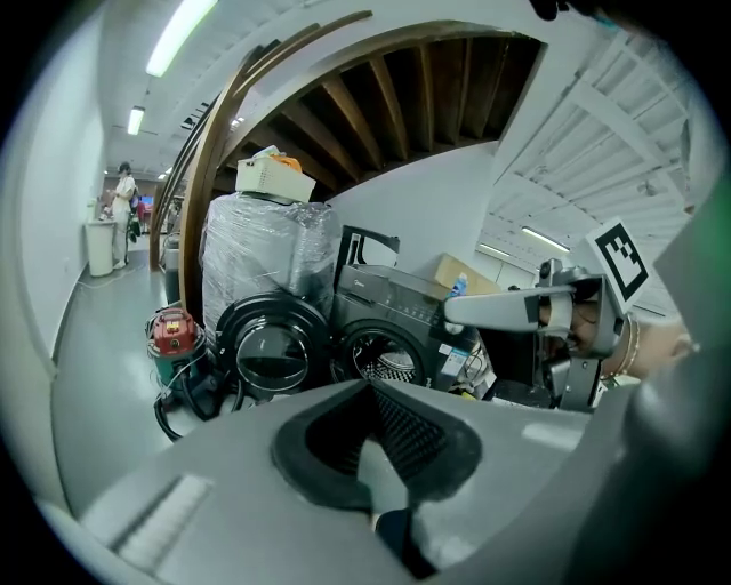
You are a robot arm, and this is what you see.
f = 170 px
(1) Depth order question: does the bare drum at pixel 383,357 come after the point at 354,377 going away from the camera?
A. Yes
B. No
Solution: A. Yes
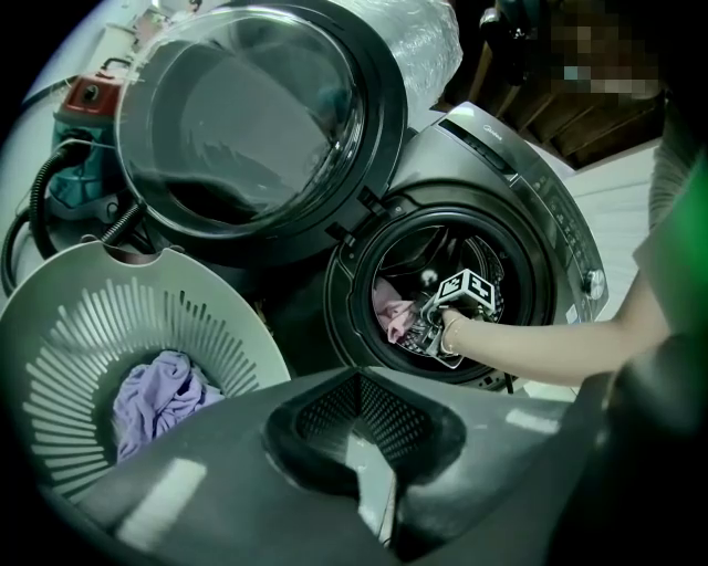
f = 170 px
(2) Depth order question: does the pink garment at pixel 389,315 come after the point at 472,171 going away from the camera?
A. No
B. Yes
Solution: B. Yes
